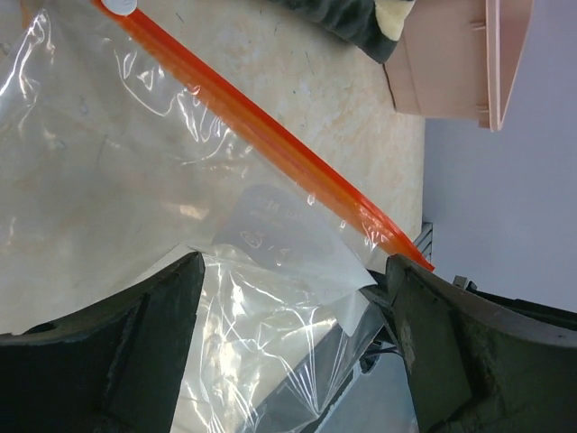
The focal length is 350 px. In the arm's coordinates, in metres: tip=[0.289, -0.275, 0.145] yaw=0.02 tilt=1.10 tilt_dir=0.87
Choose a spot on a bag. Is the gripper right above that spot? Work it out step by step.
Bag: at (139, 162)
Where the gripper would land: (137, 230)
Gap right in the image: about 0.003 m
Gap up in the image: about 0.045 m
Image right, in the arm's axes = (cos(yaw), sin(yaw)) = (cos(0.02), sin(0.02)) = (1.000, 0.020)
Image up, in the arm's axes = (-sin(yaw), cos(yaw)) = (-0.020, 1.000)
Move = gap right * image right + gap up * image up = 0.003 * (1.000, 0.020) + 0.045 * (-0.020, 1.000) = (0.002, 0.045) m
Goal = tip + move = (0.289, -0.275) + (0.002, 0.045) = (0.291, -0.230) m
Distance to move = sqrt(0.002^2 + 0.045^2) = 0.045 m
Lined up (within 0.02 m)? 0.045 >= 0.02, so no
